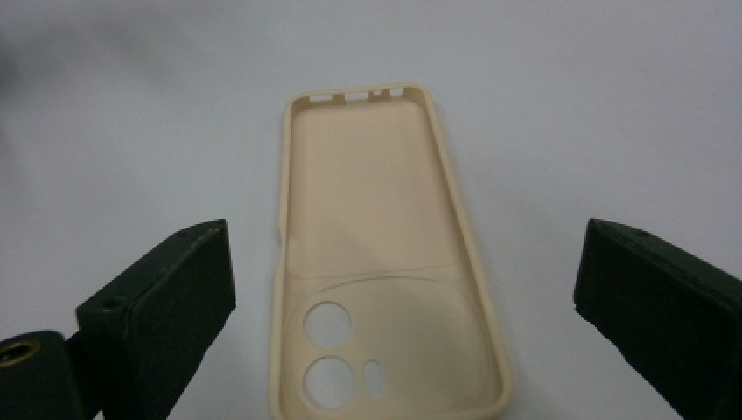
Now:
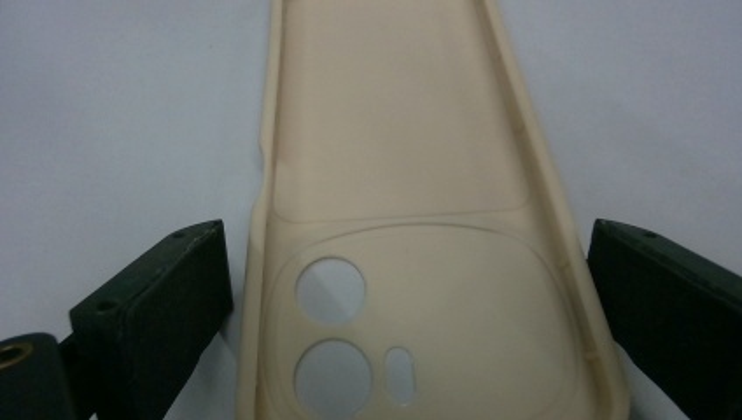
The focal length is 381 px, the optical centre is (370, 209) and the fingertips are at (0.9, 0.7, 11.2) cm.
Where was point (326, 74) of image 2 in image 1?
[320, 173]
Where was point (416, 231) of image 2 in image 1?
[383, 284]
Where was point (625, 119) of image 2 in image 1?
[526, 203]
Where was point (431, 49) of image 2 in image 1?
[394, 154]
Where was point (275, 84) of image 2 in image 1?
[285, 181]
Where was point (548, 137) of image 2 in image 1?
[473, 217]
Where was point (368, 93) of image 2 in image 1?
[350, 187]
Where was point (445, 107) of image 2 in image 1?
[403, 196]
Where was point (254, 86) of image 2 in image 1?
[270, 182]
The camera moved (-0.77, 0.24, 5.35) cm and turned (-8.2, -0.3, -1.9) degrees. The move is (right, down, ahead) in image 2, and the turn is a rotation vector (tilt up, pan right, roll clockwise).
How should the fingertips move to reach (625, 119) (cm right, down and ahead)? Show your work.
In image 1: (526, 203)
Lens distortion: small
Corrected for the turn = (526, 203) rotated by (8.2, 0.3, 1.9) degrees = (531, 153)
Shift in x = 531 - 625 = -94 px
Pixels from centre = 531 - 370 = 161 px
Depth = (focal length * move right - pixels from centre * move ahead) / shift = (381 * (-0.77) - 161 * 5.35) / (-94) = (-293.37 - 861.35) / (-94) = -1154.72 / (-94) = 12.3 cm
Right of the camera = (x - centre x) * depth / focal length = (625 - 370) * 12.3 / 381 = 8.2 cm
Down from the camera = (y - centre y) * depth / focal length = (119 - 209) * 12.3 / 381 = -2.9 cm
Offset = (right, down, depth) - fingertips = (8.2, -2.9, 12.3) - (0.9, 0.7, 11.2) = (7.3, -3.6, 1.1) cm
Between the fingers? no
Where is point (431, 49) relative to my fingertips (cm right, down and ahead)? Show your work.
In image 1: (394, 154)
Lens distortion: small
Corrected for the turn = (394, 154) rotated by (8.2, 0.3, 1.9) degrees = (400, 98)
Shift in y = 98 - 49 = 49 px
Pixels from centre = 98 - 209 = -111 px
Depth = (focal length * move down - pixels from centre * move ahead) / shift = (381 * 0.24 - (-111) * 5.35) / 49 = (91.44 - (-593.85)) / 49 = 685.29 / 49 = 14.0 cm
Right of the camera = (x - centre x) * depth / focal length = (431 - 370) * 14.0 / 381 = 2.2 cm
Down from the camera = (y - centre y) * depth / focal length = (49 - 209) * 14.0 / 381 = -5.9 cm
Offset = (right, down, depth) - fingertips = (2.2, -5.9, 14.0) - (0.9, 0.7, 11.2) = (1.3, -6.6, 2.8) cm
Between the fingers? no
